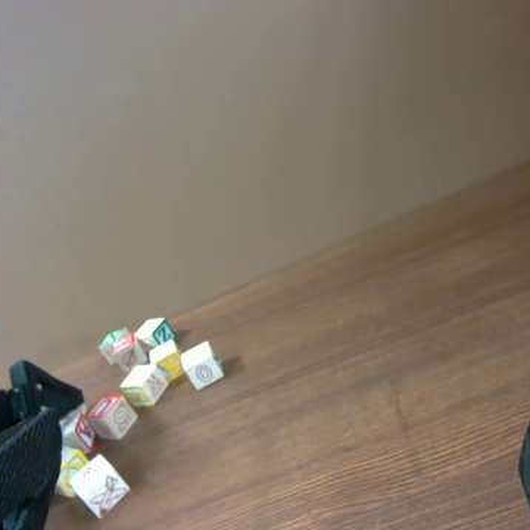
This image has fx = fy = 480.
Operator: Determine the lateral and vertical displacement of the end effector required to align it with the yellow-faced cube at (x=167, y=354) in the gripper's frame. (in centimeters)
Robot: Move 13.2 centimeters left and 22.1 centimeters down.
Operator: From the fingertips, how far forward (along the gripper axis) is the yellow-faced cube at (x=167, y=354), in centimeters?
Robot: 34.1 centimeters ahead.
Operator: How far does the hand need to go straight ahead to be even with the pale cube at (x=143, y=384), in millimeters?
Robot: The pale cube at (x=143, y=384): 307 millimeters.
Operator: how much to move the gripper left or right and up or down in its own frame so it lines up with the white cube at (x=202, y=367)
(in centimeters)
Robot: Move the gripper 8.8 centimeters left and 21.2 centimeters down.
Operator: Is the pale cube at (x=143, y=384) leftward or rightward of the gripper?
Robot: It's left for the pale cube at (x=143, y=384).
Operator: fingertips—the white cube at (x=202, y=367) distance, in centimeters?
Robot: Roughly 38.4 centimeters.
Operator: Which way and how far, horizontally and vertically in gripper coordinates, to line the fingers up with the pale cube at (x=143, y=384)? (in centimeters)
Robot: The sideways and vertical offset from the gripper's axis to the pale cube at (x=143, y=384) is 14.9 centimeters left and 23.4 centimeters down.
